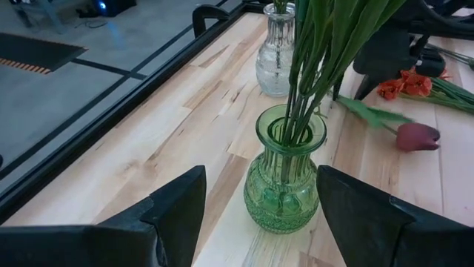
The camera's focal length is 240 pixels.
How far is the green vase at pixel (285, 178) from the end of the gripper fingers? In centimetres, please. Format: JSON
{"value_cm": 9}
